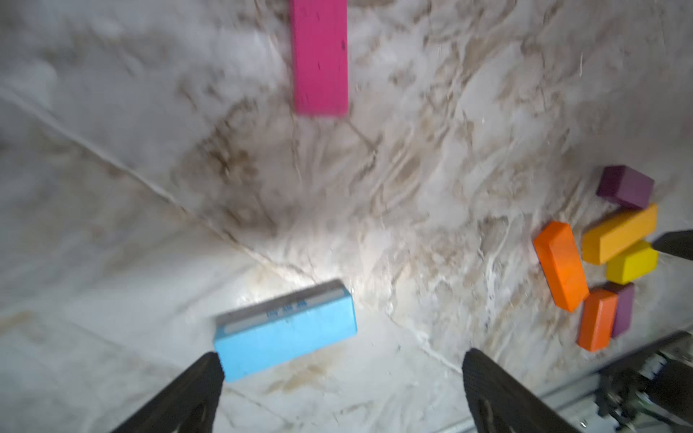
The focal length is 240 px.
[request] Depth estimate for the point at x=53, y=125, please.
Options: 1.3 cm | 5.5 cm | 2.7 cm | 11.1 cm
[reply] 11.1 cm
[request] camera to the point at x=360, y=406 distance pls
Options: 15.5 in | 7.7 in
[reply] 7.7 in
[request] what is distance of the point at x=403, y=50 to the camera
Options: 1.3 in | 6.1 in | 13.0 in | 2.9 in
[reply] 6.1 in
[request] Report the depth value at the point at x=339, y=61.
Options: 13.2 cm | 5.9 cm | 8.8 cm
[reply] 13.2 cm
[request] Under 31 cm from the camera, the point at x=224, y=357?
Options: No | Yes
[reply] Yes
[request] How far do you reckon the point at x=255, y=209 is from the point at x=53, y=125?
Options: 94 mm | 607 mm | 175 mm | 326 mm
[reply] 94 mm
